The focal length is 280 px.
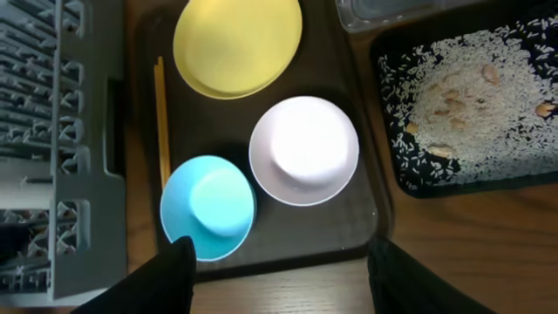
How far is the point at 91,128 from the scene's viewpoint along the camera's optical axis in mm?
383

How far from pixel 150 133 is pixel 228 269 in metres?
0.225

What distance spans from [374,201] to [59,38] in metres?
0.438

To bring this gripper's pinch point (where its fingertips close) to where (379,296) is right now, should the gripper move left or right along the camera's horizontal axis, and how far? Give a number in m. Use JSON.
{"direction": "right", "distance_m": 0.029}

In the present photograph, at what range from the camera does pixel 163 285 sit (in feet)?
0.249

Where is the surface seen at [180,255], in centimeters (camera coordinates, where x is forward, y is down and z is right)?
(8.7, 3.1, -2.9)

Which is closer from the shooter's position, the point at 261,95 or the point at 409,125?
the point at 409,125

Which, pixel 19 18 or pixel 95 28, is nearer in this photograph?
pixel 95 28

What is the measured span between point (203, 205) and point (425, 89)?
309mm

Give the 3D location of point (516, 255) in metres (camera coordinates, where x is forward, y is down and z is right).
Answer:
(0.285, 0.102, 0.245)

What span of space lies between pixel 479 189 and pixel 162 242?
0.393 metres

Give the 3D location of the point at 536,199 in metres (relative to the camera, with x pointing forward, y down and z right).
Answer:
(0.288, 0.045, 0.268)

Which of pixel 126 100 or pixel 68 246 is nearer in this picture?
pixel 68 246

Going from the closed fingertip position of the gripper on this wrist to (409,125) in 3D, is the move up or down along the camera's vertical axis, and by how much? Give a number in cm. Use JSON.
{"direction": "up", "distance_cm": 7.0}

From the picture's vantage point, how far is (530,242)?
0.284 meters

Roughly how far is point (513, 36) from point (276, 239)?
35.3 centimetres

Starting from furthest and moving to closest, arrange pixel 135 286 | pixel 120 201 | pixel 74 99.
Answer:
pixel 120 201 → pixel 74 99 → pixel 135 286

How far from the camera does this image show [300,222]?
0.345 m

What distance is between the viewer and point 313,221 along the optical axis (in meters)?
0.340

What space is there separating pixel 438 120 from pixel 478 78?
0.204 ft

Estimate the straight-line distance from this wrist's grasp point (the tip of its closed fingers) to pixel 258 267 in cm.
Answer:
27.8

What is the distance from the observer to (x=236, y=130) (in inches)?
15.05

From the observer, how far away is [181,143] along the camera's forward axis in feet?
1.318

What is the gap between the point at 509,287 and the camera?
0.283 m

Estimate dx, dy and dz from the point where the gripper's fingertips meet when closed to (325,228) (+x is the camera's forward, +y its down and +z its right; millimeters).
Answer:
(241, 53, 59)

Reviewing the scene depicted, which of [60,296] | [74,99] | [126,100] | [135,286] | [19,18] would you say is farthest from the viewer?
[19,18]

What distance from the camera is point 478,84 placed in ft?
1.010
